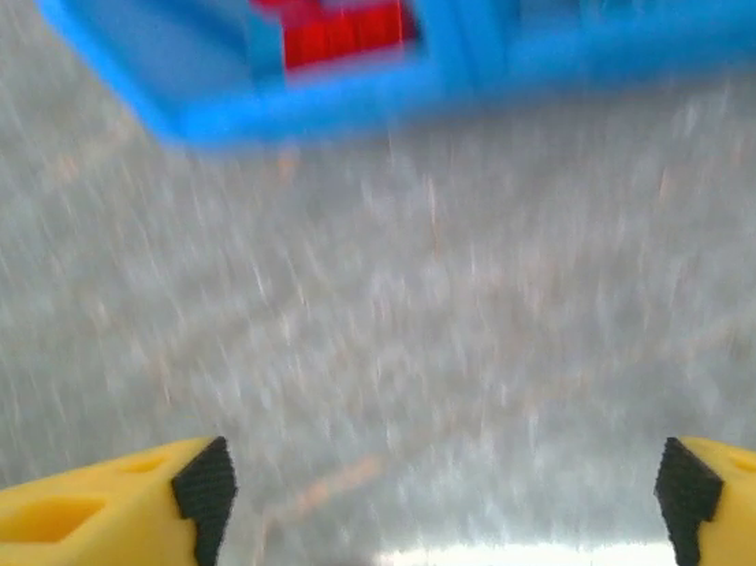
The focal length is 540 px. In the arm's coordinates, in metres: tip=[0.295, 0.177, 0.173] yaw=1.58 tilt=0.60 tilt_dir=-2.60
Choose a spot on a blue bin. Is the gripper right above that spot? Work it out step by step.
Blue bin: pixel (451, 52)
Going straight down, the gripper lands at: (559, 355)
Offset right in the picture ~ -0.030 m
Offset up in the picture ~ 0.118 m
Picture right, in the arm's axes = (cos(yaw), sin(yaw)) = (cos(1.58), sin(1.58)) = (-0.009, 1.000)
Picture up, in the arm's axes = (-sin(yaw), cos(yaw)) = (-1.000, -0.009)
Move = offset right * picture right + offset up * picture up = -0.030 * (-0.009, 1.000) + 0.118 * (-1.000, -0.009) = (-0.118, -0.031) m
Goal = tip + move = (0.295, 0.177) + (-0.118, -0.031) = (0.177, 0.146) m
Length of the move = sqrt((-0.118)**2 + (-0.031)**2) = 0.122 m
Lined up (within 0.02 m)? 0.122 >= 0.02, so no
